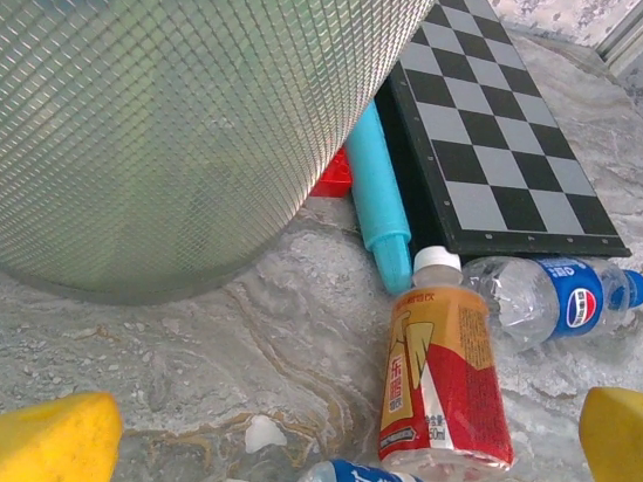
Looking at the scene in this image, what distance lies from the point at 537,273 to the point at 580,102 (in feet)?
1.23

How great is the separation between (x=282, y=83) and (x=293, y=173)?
60 mm

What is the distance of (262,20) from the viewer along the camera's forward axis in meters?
0.11

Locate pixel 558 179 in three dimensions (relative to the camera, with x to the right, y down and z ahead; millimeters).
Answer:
(198, -51, 375)

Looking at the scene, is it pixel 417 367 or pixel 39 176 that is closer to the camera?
pixel 39 176

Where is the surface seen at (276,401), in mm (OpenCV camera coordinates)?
(-24, 87, 248)

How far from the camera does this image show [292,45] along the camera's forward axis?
0.12 metres

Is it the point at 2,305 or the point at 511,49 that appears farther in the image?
the point at 511,49

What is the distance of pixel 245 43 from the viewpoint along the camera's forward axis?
11.6 centimetres

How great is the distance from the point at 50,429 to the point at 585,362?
0.36 metres

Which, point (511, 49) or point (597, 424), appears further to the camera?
point (511, 49)

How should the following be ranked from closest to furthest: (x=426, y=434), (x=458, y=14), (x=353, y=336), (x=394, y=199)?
1. (x=426, y=434)
2. (x=353, y=336)
3. (x=394, y=199)
4. (x=458, y=14)

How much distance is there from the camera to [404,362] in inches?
9.36

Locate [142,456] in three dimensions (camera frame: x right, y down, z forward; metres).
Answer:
(-0.083, 0.101, 0.215)

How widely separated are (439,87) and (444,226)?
15.1 cm

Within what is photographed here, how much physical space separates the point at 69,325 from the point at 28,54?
0.533 feet

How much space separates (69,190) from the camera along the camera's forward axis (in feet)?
0.51

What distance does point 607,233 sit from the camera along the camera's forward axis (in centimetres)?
35.8

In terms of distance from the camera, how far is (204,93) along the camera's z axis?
127 mm

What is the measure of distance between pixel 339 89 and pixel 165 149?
0.06m

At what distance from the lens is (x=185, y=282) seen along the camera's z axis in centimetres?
24.1

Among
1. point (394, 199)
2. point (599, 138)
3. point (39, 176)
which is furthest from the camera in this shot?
point (599, 138)

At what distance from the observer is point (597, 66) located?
63.1 centimetres
